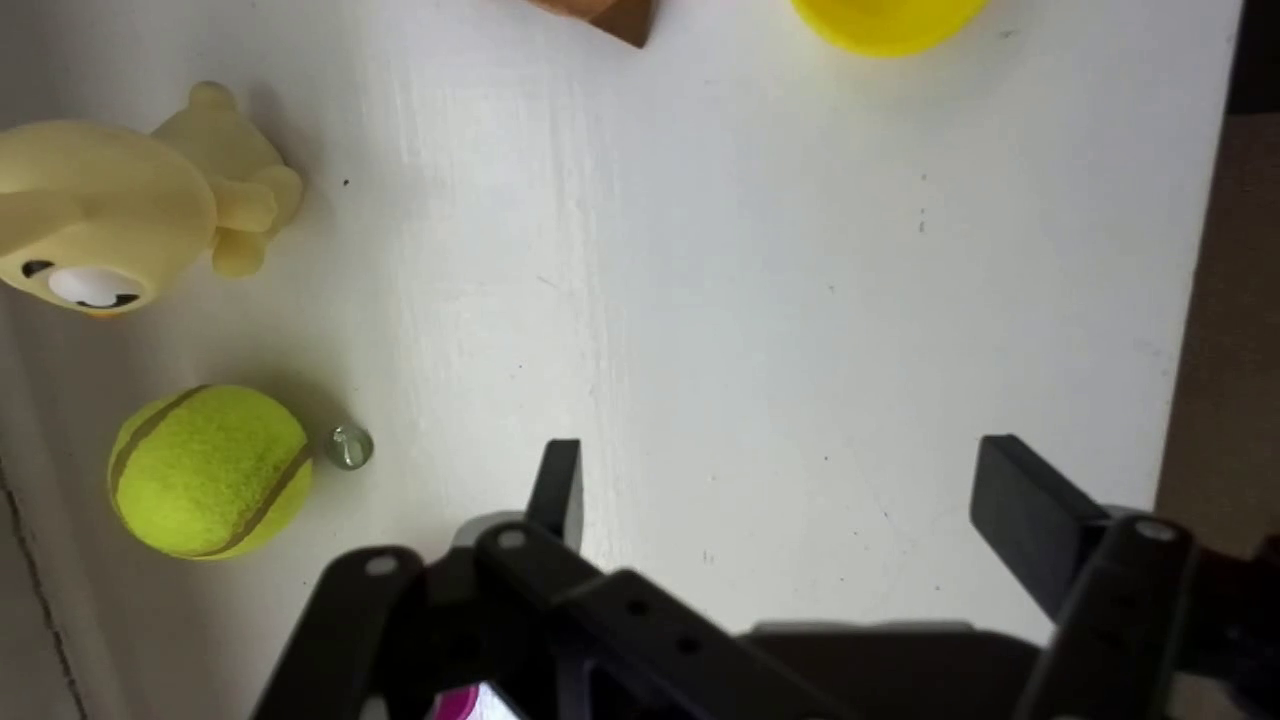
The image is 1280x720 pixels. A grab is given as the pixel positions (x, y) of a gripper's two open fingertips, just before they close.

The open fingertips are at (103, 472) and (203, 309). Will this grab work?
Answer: No

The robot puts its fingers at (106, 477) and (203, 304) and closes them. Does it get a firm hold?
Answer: No

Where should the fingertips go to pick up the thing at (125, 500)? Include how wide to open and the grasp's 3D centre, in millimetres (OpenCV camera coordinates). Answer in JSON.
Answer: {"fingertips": [[171, 359], [282, 561]], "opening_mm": 84, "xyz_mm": [-151, 36, 267]}

